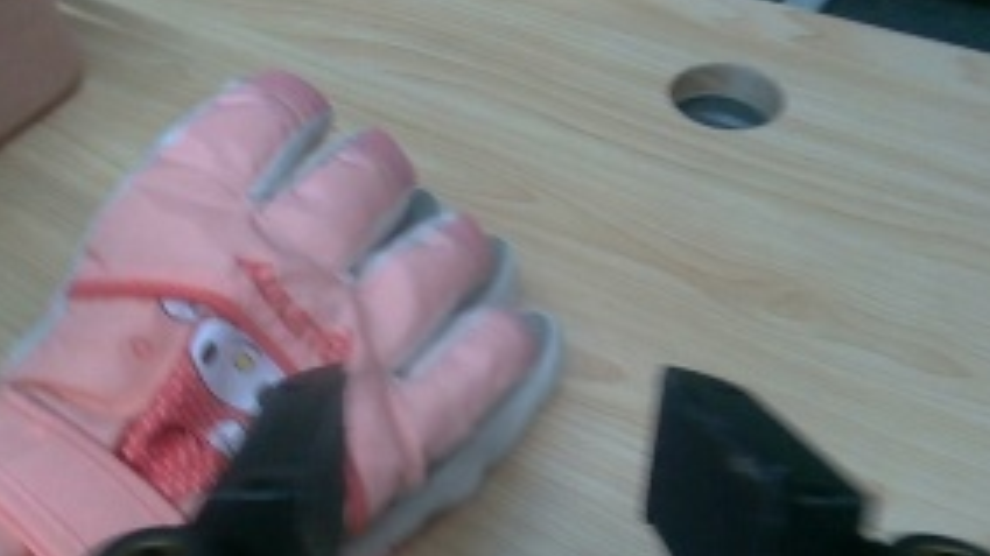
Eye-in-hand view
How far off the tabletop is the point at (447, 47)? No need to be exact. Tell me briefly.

Measured up from the tabletop, the point at (447, 47) is at 0 mm.

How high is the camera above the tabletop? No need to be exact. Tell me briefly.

The lens's height over the tabletop is 211 mm.

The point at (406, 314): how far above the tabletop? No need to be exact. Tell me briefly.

Measured up from the tabletop, the point at (406, 314) is at 64 mm.

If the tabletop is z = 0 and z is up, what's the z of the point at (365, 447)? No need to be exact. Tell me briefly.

Measured up from the tabletop, the point at (365, 447) is at 62 mm.

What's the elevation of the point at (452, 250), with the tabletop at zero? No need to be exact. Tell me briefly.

Relative to the tabletop, the height of the point at (452, 250) is 59 mm.

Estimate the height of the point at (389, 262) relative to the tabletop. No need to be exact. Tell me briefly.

Measured up from the tabletop, the point at (389, 262) is at 68 mm.

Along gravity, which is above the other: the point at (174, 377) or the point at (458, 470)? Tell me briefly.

Of the point at (174, 377) and the point at (458, 470), the point at (174, 377) is higher.

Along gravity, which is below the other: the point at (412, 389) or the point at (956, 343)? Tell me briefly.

The one that's lower is the point at (956, 343).

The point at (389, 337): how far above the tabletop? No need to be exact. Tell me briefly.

The point at (389, 337) is 64 mm above the tabletop.

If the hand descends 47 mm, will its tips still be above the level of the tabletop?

yes

